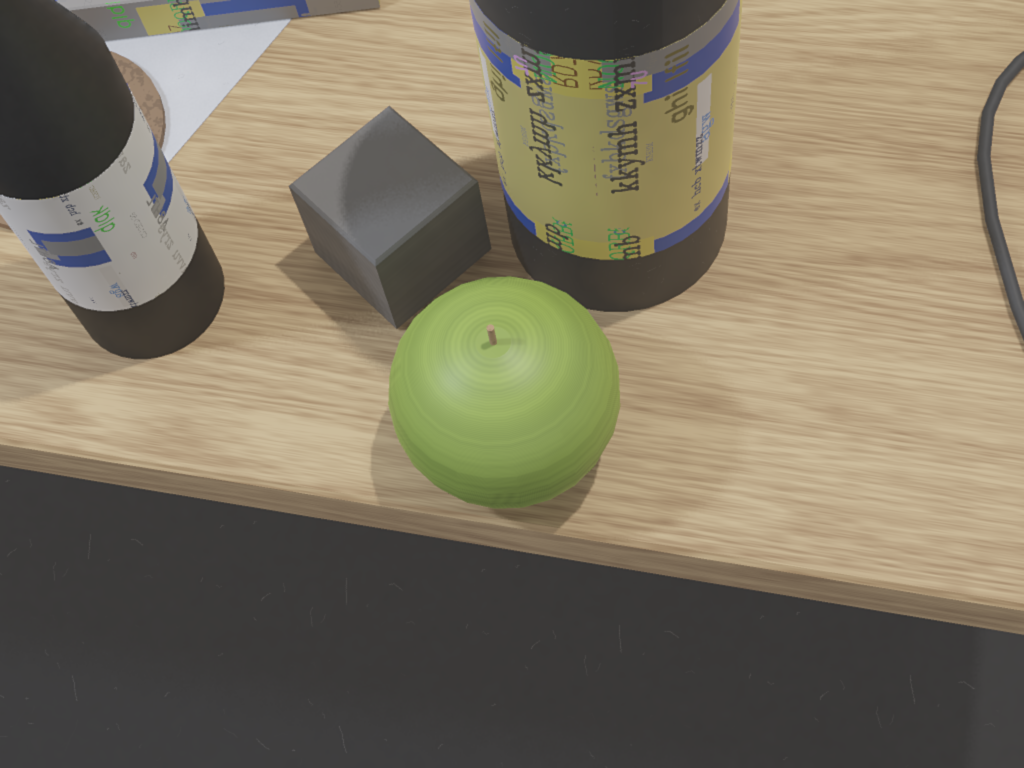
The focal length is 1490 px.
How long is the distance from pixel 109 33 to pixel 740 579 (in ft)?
1.20

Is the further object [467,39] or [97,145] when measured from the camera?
[467,39]

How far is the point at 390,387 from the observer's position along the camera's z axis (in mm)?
519

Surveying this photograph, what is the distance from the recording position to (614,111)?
467 mm

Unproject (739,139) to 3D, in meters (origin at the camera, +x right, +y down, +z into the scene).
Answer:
(0.094, -0.101, 0.614)

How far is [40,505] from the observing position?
1366 millimetres

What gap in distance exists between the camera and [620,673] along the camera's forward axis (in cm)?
124.7

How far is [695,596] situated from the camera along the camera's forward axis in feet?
4.17

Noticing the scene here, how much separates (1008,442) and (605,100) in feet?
0.67

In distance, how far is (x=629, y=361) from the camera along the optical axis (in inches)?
22.57

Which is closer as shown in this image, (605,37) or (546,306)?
(605,37)

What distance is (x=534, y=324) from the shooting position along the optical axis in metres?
0.50

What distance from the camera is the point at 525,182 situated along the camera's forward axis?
0.53m

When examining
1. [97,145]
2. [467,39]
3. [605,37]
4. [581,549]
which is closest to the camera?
[605,37]

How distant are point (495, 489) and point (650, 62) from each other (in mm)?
152

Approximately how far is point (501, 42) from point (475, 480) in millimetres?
145

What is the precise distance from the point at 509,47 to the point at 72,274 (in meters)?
0.19

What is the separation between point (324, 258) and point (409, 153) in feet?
0.21

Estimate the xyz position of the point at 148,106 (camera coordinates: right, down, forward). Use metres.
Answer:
(-0.157, -0.120, 0.644)

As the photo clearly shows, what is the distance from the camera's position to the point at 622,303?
577mm

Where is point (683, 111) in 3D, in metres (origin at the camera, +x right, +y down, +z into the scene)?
(0.055, -0.087, 0.478)

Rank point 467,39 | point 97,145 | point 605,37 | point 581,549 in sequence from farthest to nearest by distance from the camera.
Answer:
point 467,39, point 581,549, point 97,145, point 605,37

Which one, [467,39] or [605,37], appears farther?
[467,39]
